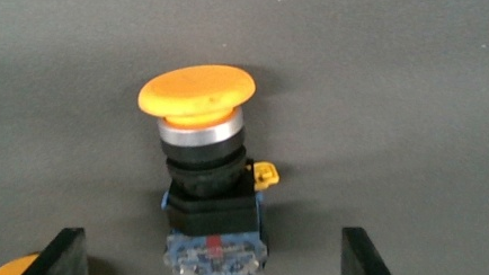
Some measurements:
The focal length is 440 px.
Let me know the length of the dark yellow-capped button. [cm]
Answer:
3.8 cm
